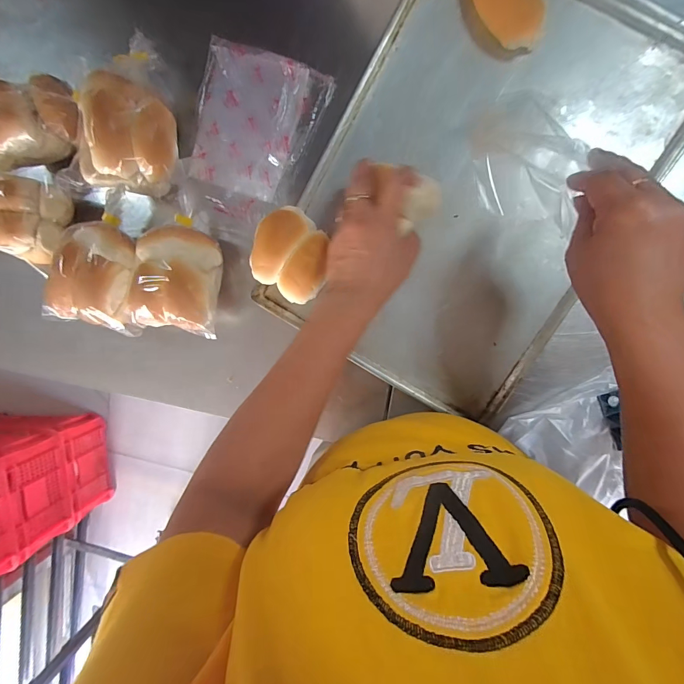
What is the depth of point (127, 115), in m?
0.381
